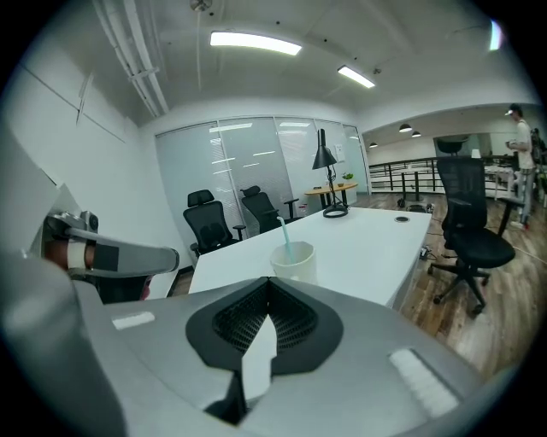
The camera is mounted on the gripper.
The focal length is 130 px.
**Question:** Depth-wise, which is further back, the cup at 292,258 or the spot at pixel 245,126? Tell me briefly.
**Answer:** The spot at pixel 245,126 is more distant.

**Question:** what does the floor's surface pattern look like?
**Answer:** wood-grain planks

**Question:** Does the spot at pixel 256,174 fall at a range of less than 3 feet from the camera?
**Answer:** no

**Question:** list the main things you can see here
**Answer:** A white table with a cup and straw, a black lamp, black office chairs, glass panels, ceiling lights, a person in the background and part of the gripper.

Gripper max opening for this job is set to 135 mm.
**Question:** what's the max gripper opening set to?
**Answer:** It's set to 135 mm.

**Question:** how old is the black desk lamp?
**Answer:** Can't tell the lamp's age from a photo.

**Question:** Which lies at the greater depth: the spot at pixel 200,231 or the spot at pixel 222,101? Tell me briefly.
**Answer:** The spot at pixel 222,101 is the more distant one.

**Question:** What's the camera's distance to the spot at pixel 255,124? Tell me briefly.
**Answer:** Looks like 6.8 feet.

